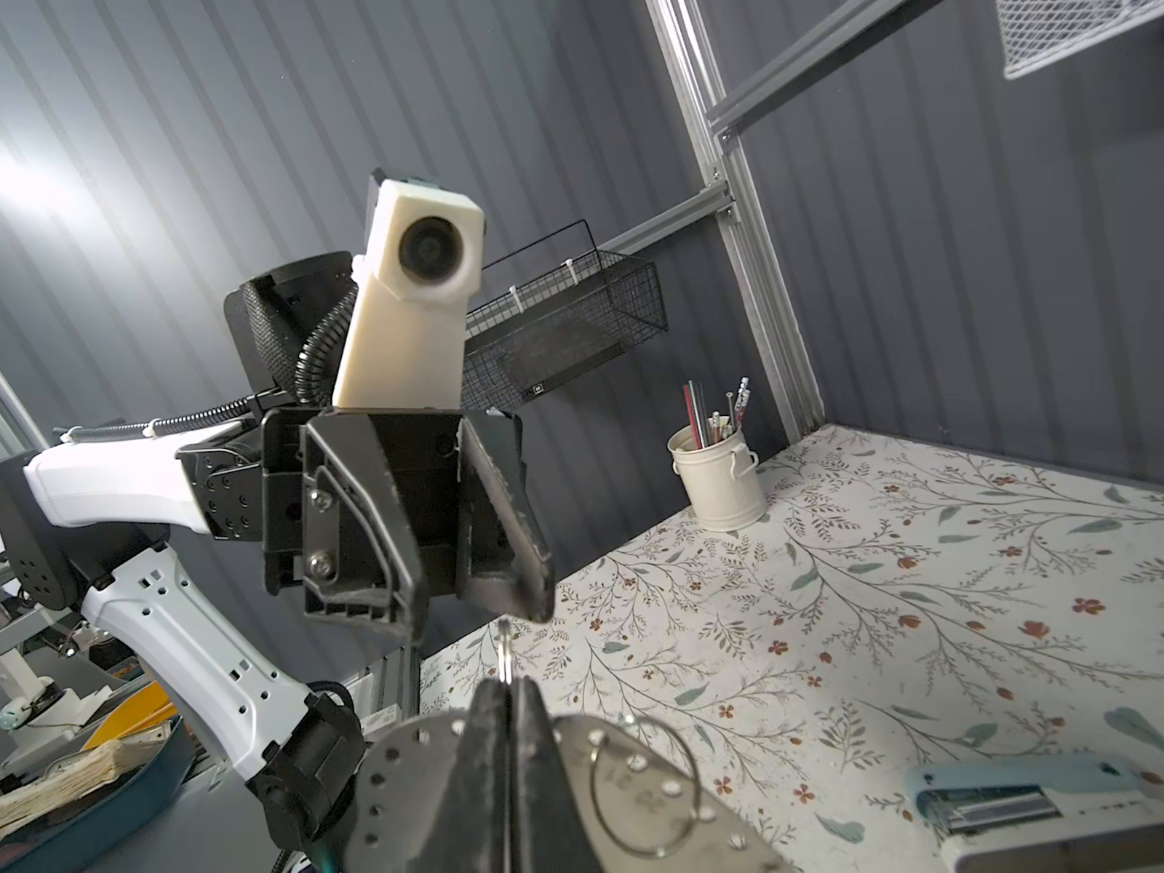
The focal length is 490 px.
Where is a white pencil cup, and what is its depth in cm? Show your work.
Pixel: (717, 468)
Edge pixels: (686, 490), (757, 455)
Size in the image = sqrt((757 - 686)^2 + (490 - 455)^2) = 79 px
Physical size: about 9.7 cm
Depth = focal length * physical size / size in the image = 490 * 9.7 / 79 = 60.2 cm
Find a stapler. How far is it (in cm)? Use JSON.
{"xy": [1037, 813], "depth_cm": 26.2}
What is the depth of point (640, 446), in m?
0.784
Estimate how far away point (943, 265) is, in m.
0.533
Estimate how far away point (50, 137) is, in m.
0.590
